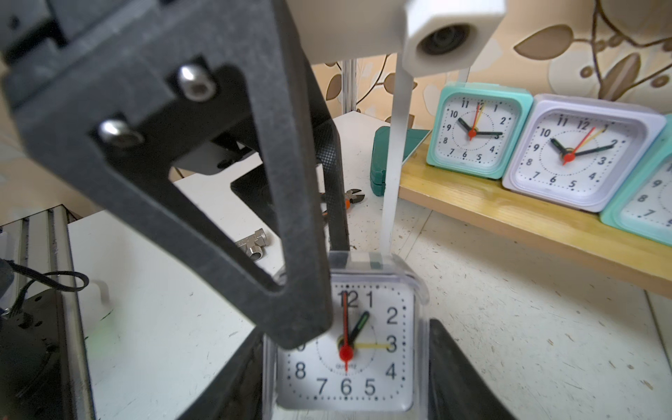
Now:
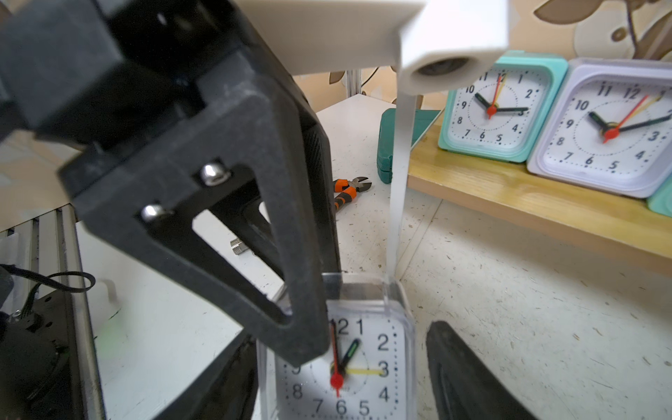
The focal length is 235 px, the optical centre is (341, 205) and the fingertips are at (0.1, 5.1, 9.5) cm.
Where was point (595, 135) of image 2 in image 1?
[556, 158]
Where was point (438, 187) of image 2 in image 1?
[426, 197]
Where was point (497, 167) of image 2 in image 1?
[477, 183]
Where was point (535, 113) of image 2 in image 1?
[508, 138]
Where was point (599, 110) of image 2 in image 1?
[559, 137]
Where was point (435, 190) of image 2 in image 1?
[424, 201]
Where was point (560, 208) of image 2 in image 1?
[530, 219]
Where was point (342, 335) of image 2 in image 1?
[351, 308]
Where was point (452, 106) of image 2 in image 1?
[439, 128]
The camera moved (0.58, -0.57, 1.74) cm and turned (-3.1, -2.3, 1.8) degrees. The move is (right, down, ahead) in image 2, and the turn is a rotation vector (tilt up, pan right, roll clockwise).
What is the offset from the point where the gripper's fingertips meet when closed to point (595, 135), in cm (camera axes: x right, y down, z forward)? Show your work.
In image 1: (556, 158)
Lens distortion: small
With the camera's turn undone = (556, 158) rotated by (3.1, 2.3, -1.8) degrees = (575, 135)
Shift in x = 575 - 595 = -20 px
Pixels from centre = 575 - 341 = 234 px
Depth = (focal length * move right - pixels from centre * move ahead) / shift = (235 * 0.58 - 234 * 1.74) / (-20) = (136.3 - 407.16) / (-20) = -270.86 / (-20) = 13.5 cm
Right of the camera: about 14.6 cm
Down from the camera: about -3.8 cm
Offset = (right, down, depth) - fingertips = (14.6, -3.8, 13.5) - (0.1, 5.1, 9.5) = (14.5, -8.9, 4.0) cm
Between the fingers? no
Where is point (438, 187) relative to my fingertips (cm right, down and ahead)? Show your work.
In image 1: (426, 197)
Lens distortion: small
With the camera's turn undone = (426, 197) rotated by (3.1, 2.3, -1.8) degrees = (437, 181)
Shift in y = 181 - 187 = -6 px, too small to triangulate
Depth by eye: about 16.4 cm
Right of the camera = (x - centre x) * depth / focal length = (438 - 341) * 16.4 / 235 = 6.8 cm
Down from the camera = (y - centre y) * depth / focal length = (187 - 205) * 16.4 / 235 = -1.3 cm
Offset = (right, down, depth) - fingertips = (6.8, -1.3, 16.4) - (0.1, 5.1, 9.5) = (6.7, -6.4, 6.9) cm
Between the fingers? no
